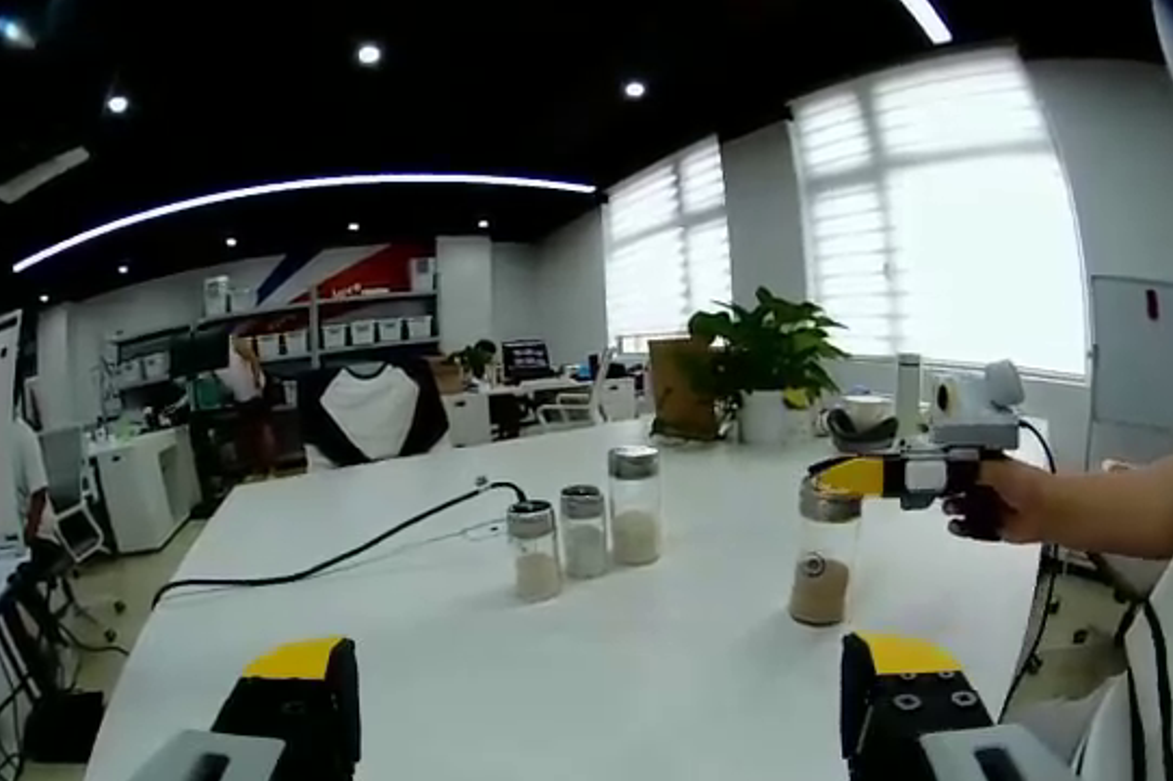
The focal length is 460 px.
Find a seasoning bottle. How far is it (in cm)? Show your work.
Position in the image: (635, 468)
Edges: (633, 446), (638, 563)
Span in pixels = sqrt((638 - 633)^2 + (563 - 446)^2) = 117 px
Actual span: about 12.6 cm
Depth = focal length * actual span / span in pixels = 460 * 12.6 / 117 = 49.5 cm
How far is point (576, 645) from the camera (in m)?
0.34
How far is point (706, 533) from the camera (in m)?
0.55
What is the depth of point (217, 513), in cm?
64.3
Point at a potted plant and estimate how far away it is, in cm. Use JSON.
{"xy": [773, 349], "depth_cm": 95.7}
